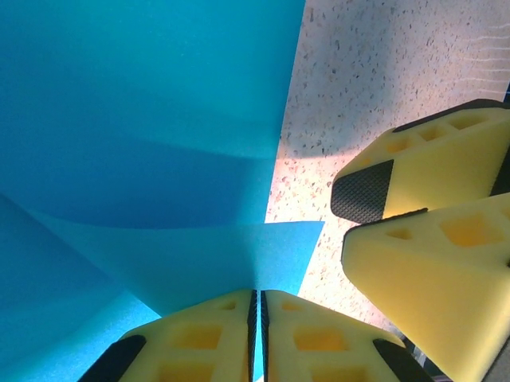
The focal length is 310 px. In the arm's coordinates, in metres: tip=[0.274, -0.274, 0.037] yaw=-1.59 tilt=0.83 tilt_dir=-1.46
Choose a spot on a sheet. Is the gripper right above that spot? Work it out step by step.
Sheet: pixel (158, 144)
Spot straight below the gripper: (232, 286)
Gap right in the image ≈ -0.012 m
Gap up in the image ≈ 0.047 m
Image right, in the arm's axes = (cos(yaw), sin(yaw)) = (cos(-1.59), sin(-1.59)) = (-0.019, -1.000)
Image up, in the arm's axes = (-sin(yaw), cos(yaw)) = (1.000, -0.019)
Move = gap right * image right + gap up * image up = -0.012 * (-0.019, -1.000) + 0.047 * (1.000, -0.019) = (0.047, 0.011) m
Goal = tip + move = (0.274, -0.274) + (0.047, 0.011) = (0.321, -0.263) m
Length of the move = sqrt(0.047^2 + 0.011^2) = 0.048 m
Lined up (within 0.02 m)? 0.048 >= 0.02, so no
